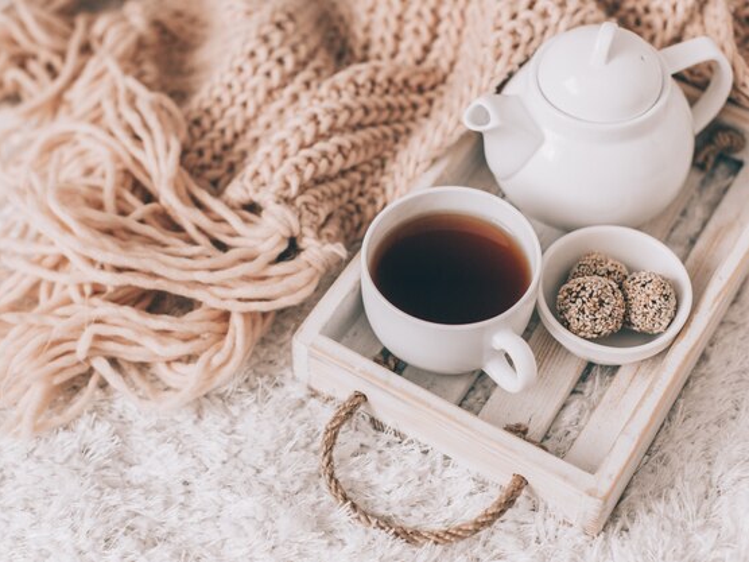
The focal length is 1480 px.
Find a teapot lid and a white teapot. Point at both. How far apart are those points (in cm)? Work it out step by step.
Teapot lid: pixel (600, 73), depth ≈ 91.8 cm
White teapot: pixel (598, 126), depth ≈ 92.4 cm
Difference across the image ≈ 3.2 cm
Depth difference = 92.4 − 91.8 = 0.6 cm
Straight-line distance = √(difference across the image² + depth difference²) = √(3.2² + 0.6²) = 3.3 cm
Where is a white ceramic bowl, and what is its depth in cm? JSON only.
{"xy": [635, 260], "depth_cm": 96.9}
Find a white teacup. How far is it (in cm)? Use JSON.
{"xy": [456, 337], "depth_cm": 89.1}
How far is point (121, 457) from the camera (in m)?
0.96
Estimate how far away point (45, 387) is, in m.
0.97
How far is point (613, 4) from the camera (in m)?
1.04
